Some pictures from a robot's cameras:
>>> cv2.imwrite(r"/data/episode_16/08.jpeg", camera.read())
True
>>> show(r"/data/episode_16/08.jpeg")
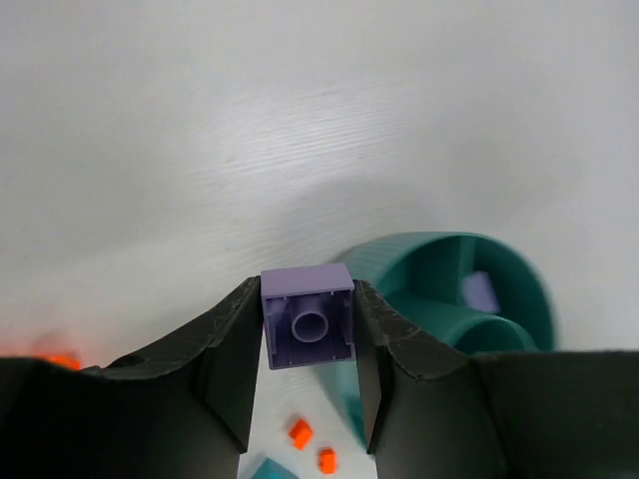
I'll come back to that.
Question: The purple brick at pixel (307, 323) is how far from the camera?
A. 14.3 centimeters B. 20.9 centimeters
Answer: A

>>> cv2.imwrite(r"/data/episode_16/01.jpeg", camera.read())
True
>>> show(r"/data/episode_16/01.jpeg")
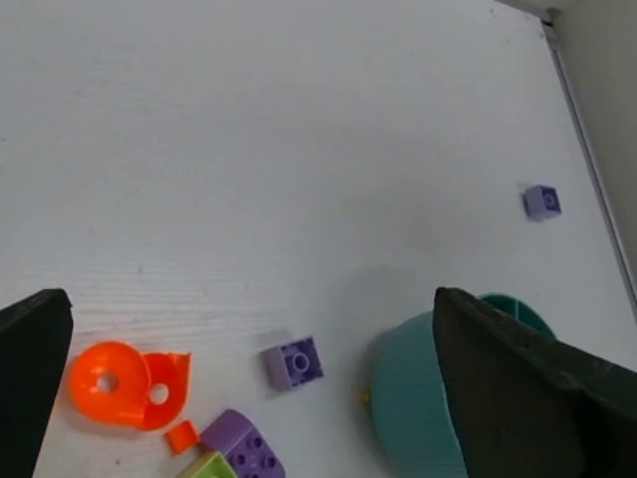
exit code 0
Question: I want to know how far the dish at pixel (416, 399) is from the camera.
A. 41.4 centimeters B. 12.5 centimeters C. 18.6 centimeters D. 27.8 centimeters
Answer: A

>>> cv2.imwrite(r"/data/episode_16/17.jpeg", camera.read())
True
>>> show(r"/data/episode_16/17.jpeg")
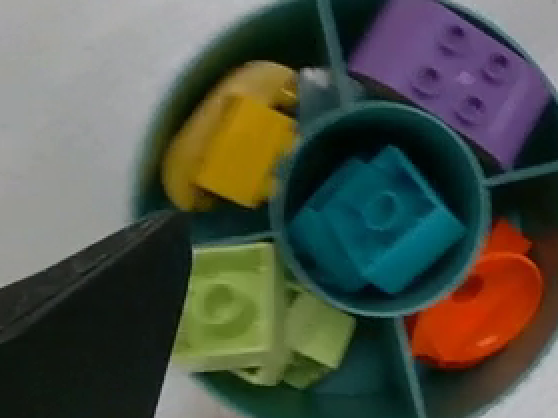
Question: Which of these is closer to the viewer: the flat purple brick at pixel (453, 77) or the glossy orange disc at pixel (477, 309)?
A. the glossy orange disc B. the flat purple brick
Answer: B

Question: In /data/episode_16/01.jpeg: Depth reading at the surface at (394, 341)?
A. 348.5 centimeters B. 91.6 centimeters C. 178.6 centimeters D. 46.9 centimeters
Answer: D

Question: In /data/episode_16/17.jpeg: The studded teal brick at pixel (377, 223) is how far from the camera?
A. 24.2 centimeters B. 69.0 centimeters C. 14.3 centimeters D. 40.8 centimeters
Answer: A

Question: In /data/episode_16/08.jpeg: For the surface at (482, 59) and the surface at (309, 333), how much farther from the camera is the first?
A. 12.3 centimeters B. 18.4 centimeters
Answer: B

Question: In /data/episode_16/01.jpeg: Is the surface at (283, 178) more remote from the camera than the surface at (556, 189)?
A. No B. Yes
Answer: A

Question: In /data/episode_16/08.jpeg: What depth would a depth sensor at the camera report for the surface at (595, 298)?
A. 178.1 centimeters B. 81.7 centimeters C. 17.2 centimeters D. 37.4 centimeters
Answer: D

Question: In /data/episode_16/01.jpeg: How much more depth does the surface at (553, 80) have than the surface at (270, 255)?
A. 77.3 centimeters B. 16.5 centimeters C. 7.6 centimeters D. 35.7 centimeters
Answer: D

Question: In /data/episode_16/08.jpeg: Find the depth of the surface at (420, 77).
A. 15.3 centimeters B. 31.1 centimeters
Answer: B

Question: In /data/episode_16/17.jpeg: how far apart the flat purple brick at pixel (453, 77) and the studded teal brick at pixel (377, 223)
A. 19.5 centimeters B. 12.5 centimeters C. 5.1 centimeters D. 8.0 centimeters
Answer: C

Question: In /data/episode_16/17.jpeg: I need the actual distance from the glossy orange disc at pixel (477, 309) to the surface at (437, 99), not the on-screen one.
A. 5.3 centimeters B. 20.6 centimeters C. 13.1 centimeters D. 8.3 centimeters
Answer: D

